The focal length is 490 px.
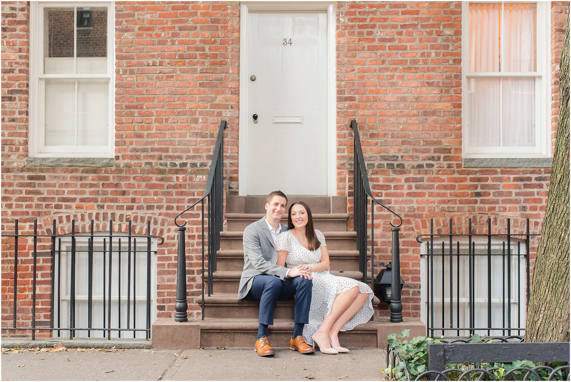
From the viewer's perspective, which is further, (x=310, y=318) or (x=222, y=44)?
(x=222, y=44)

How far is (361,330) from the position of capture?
165 inches

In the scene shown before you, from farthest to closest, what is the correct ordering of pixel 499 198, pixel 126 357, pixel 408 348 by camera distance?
1. pixel 499 198
2. pixel 126 357
3. pixel 408 348

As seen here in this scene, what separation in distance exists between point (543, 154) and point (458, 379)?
3.72 meters

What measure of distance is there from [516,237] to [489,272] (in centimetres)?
91

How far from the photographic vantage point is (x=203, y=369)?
359 centimetres

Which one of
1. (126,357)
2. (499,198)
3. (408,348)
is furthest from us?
(499,198)

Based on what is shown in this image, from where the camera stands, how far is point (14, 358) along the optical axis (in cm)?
394

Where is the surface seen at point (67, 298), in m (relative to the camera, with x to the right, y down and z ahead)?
(-2.51, 1.23, 5.67)

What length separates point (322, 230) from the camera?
5438 millimetres

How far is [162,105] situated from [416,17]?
10.1 feet

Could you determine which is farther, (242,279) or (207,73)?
(207,73)

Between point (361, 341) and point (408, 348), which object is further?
point (361, 341)

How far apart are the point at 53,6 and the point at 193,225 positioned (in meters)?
3.17

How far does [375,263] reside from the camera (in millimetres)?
5508

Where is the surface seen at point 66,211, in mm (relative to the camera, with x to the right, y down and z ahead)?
(-2489, 235, 5621)

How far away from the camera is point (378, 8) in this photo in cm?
567

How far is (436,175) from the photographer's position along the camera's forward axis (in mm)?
5617

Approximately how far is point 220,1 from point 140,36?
3.31 ft

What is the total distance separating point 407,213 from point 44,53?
468 cm

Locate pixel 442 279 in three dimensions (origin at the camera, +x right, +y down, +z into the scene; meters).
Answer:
(1.64, 0.93, 5.18)

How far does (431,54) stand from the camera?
566 centimetres

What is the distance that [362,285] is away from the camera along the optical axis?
13.6 feet
